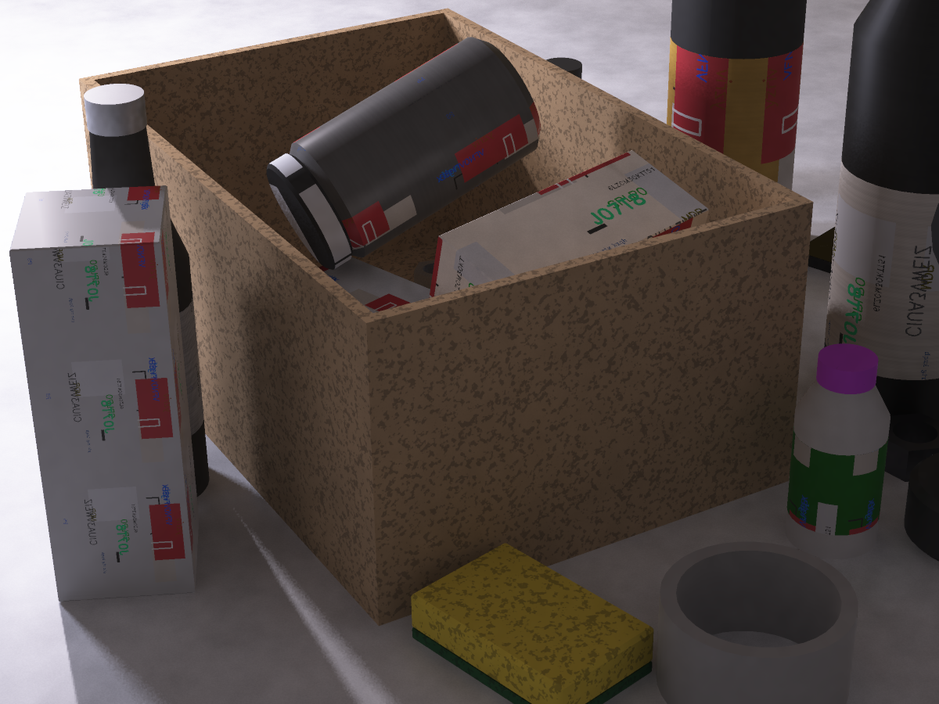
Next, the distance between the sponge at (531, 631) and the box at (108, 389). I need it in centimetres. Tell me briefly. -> Looks like 23.2 centimeters.
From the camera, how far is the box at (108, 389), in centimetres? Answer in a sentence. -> The box at (108, 389) sits about 88.3 centimeters away.
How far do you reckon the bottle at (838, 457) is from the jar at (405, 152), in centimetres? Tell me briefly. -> Around 28.7 centimeters, point to point.
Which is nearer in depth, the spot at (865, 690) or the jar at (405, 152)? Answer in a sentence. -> The spot at (865, 690) is in front.
